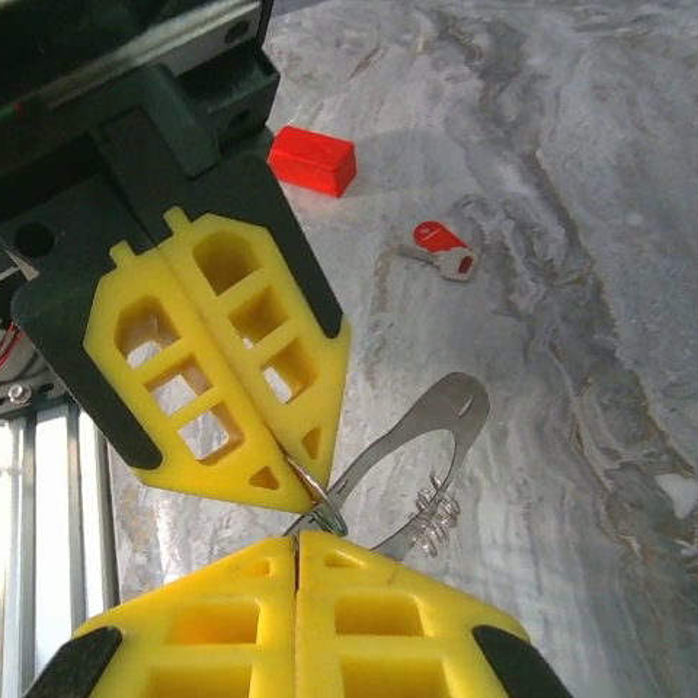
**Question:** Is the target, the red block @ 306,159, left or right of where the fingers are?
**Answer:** right

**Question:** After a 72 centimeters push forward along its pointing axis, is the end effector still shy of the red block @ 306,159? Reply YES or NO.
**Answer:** NO.

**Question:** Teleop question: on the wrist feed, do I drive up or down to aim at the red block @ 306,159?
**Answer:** Needs to go up.

